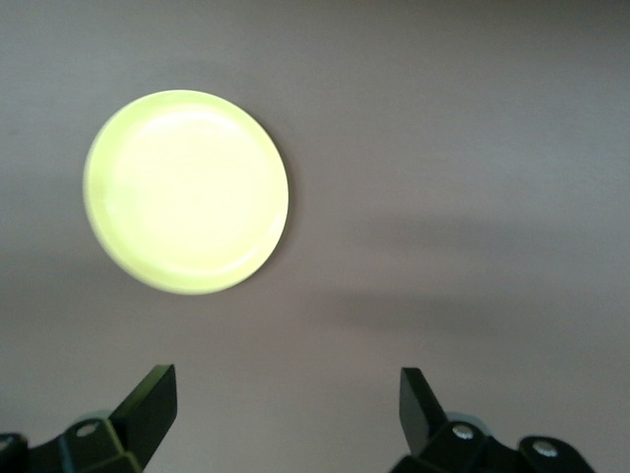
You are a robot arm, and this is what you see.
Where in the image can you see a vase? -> vase not visible
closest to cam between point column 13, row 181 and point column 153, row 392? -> point column 153, row 392
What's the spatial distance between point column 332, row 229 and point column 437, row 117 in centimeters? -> 14.4 cm
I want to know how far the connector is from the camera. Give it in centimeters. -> connector not found
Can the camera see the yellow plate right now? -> yes
